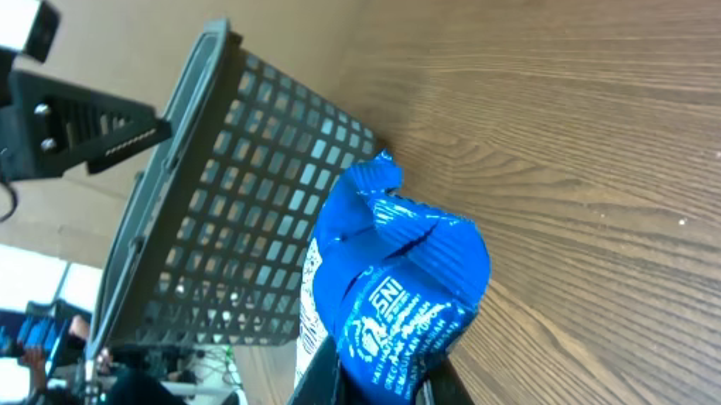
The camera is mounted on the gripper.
Find the depth of pixel (619, 74).
(1) 19.1 centimetres (2) 39.4 centimetres (3) 27.5 centimetres (4) 56.6 centimetres
2
what is distance of pixel (342, 133) to the camera
(1) 20.3 centimetres (2) 60.0 centimetres (3) 29.2 centimetres (4) 41.8 centimetres
2
What distance is pixel (286, 167) from the camera at?
(1) 57.0 centimetres (2) 87.0 centimetres
1
Calculate the distance from pixel (342, 133) to pixel (523, 222).
(1) 242.8 centimetres (2) 116.6 centimetres (3) 56.0 centimetres (4) 26.9 centimetres
4
Tell me if pixel (198, 88) is nearer to the camera than 29 centimetres.
(1) No (2) Yes
1
Compute the depth of pixel (523, 222) in camera coordinates.
(1) 23.7 centimetres (2) 43.1 centimetres
2
At what distance from the camera does pixel (323, 321) appear?
(1) 8.2 centimetres (2) 23.7 centimetres (3) 13.9 centimetres
1
Is the separation between pixel (270, 179) and the camera under 40 centimetres?
(1) No (2) Yes
1
